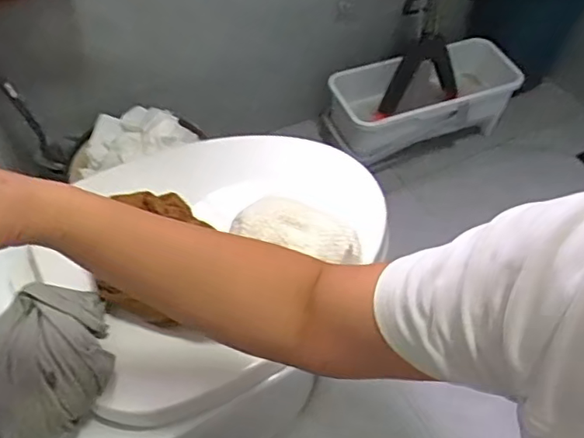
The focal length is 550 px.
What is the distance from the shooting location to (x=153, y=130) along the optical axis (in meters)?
0.989

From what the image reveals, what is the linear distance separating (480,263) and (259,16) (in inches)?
42.04

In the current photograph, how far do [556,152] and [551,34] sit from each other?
0.339 meters

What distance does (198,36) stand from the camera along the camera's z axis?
4.162ft

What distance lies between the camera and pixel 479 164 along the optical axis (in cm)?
141.7

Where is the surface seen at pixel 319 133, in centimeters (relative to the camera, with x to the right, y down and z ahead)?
(7.1, -22.2, 142.9)

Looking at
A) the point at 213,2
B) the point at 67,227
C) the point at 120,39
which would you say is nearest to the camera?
the point at 67,227

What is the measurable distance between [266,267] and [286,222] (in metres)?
0.278

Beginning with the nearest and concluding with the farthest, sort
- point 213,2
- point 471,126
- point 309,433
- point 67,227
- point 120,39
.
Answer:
point 67,227
point 309,433
point 213,2
point 120,39
point 471,126

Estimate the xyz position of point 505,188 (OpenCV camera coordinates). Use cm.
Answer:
(55.0, -7.9, 142.9)

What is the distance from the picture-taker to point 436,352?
31.3 cm

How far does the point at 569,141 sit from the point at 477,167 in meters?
0.262

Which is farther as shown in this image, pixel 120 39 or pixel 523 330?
pixel 120 39

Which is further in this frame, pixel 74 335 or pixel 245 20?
pixel 245 20

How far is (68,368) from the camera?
21.62 inches

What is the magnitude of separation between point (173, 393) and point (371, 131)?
0.816 meters

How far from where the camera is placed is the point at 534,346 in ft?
0.863

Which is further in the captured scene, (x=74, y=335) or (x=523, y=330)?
(x=74, y=335)

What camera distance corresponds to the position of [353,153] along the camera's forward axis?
131.7 cm

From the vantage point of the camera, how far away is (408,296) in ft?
1.060

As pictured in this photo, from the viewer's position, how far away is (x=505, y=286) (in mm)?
274

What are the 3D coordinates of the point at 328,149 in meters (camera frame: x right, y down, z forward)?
(0.054, -0.104, 0.826)

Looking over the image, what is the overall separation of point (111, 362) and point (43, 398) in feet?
0.239
